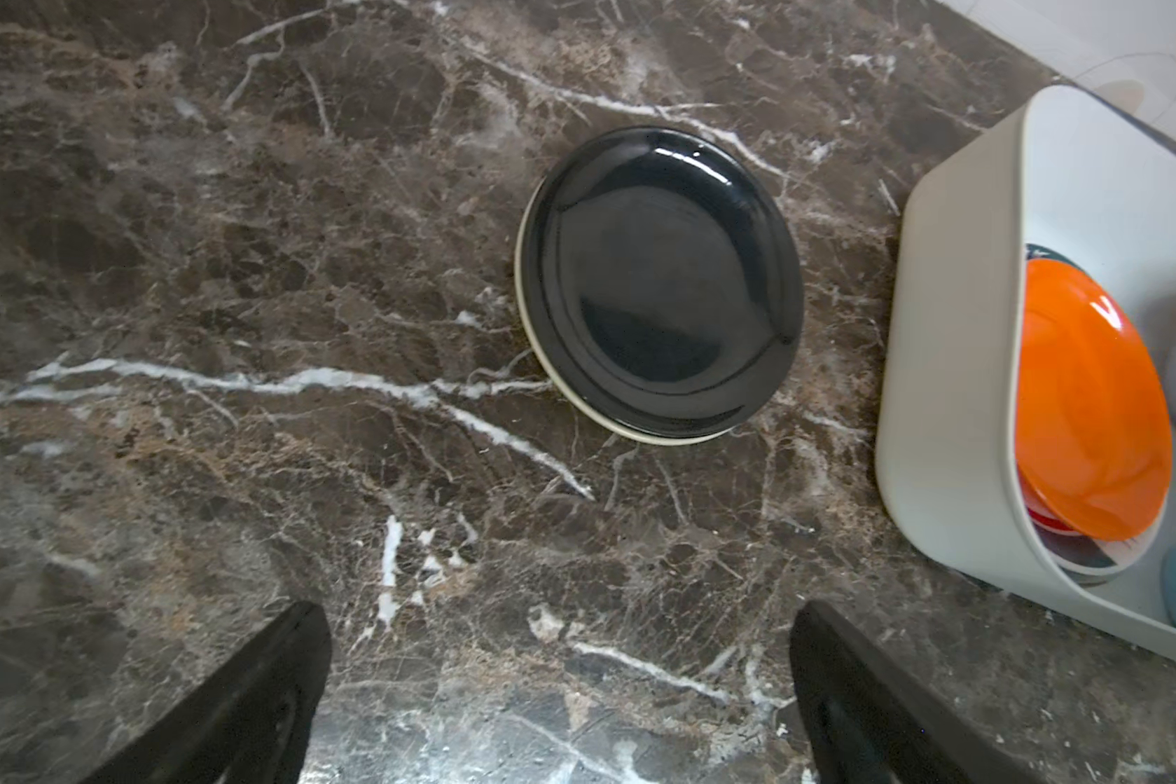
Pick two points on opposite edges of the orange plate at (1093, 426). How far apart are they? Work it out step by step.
Real size ≈ 14.5 cm
Edges: (1093, 281), (1093, 537)
Size in pixels = 537 - 281 = 256 px
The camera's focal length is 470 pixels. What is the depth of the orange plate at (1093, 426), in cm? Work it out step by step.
Distance = focal length × real size / size in pixels = 470 × 14.5 / 256 = 26.6 cm
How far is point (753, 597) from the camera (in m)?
0.237
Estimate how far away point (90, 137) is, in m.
0.199
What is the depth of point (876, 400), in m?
0.281
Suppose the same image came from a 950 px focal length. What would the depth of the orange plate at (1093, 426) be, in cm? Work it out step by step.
Distance = focal length × real size / size in pixels = 950 × 14.5 / 256 = 53.8 cm
